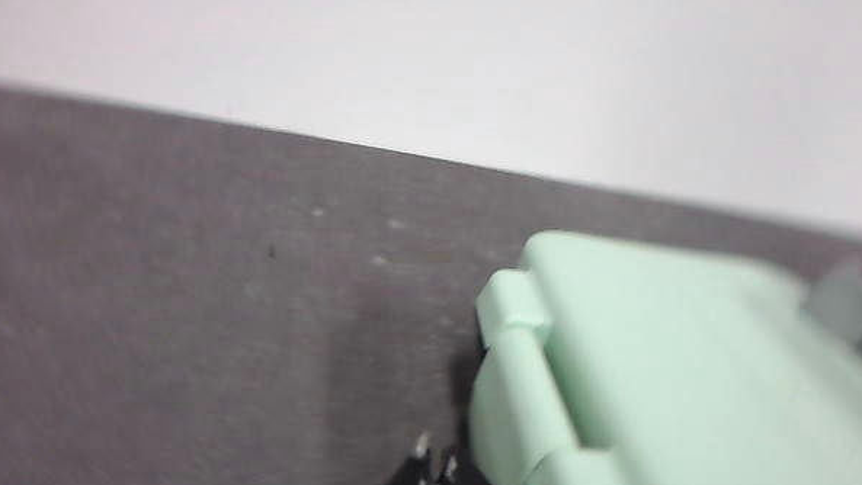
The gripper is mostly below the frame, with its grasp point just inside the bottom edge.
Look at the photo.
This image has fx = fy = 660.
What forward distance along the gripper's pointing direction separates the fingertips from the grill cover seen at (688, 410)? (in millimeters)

That'd be 102 millimeters.

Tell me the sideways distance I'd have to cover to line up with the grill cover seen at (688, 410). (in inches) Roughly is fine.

3 inches to the right, approximately.

